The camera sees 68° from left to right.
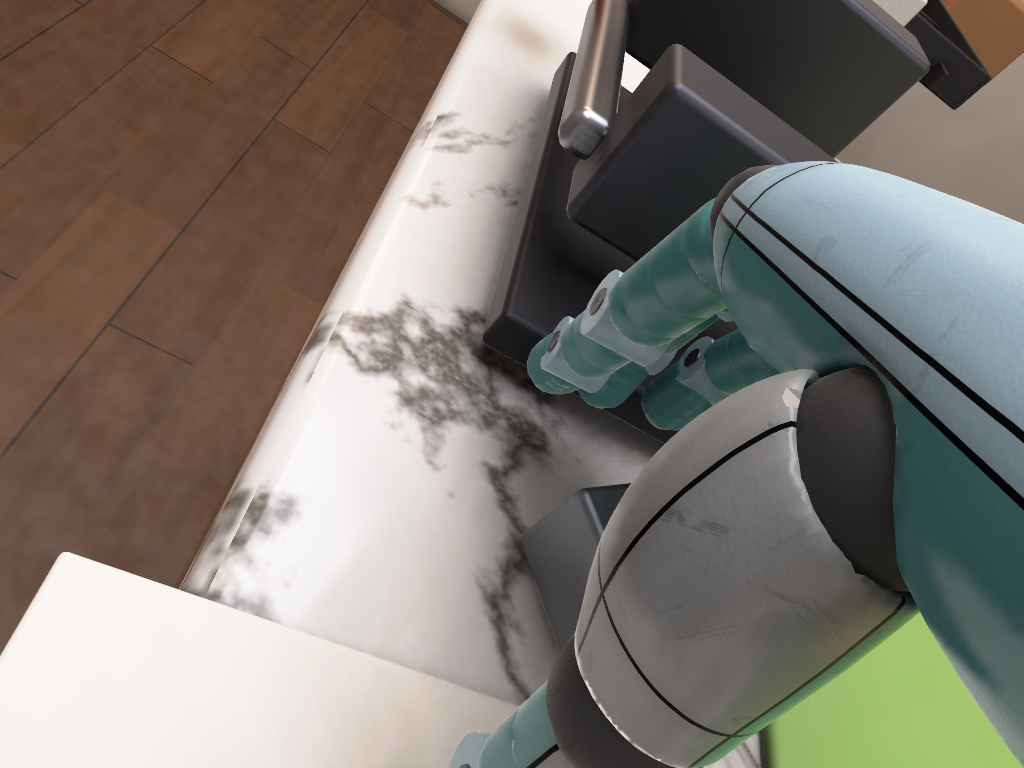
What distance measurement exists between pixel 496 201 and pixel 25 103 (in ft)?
3.795

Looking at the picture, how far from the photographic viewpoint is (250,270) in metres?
1.205

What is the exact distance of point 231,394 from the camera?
1064 mm

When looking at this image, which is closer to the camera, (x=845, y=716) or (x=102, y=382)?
(x=845, y=716)

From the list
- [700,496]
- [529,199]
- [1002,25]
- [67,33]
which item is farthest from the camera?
[1002,25]

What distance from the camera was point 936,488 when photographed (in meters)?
0.071

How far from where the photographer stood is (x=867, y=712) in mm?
267

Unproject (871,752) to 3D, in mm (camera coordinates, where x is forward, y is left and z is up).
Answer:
(257, -122, -125)

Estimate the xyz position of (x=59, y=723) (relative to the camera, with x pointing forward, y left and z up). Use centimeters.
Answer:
(14.7, 8.8, -6.6)

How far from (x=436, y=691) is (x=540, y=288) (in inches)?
5.46

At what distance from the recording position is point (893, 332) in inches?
3.26

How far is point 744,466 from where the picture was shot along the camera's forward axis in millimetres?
87

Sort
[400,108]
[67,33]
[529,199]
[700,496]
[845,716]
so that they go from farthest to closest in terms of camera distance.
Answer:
[400,108] → [67,33] → [529,199] → [845,716] → [700,496]

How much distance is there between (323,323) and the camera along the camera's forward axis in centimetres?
24.9

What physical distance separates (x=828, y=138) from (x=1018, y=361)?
343 mm

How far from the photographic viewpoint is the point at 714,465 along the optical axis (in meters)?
0.090

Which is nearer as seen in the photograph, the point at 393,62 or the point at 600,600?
the point at 600,600

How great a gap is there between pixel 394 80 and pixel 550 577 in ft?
5.623

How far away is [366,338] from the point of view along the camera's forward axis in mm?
248

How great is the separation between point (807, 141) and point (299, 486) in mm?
203

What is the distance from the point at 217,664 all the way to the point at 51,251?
106.9 cm

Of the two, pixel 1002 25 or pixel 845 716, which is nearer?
pixel 845 716

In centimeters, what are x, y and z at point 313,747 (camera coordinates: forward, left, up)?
(16.9, 4.4, -8.1)
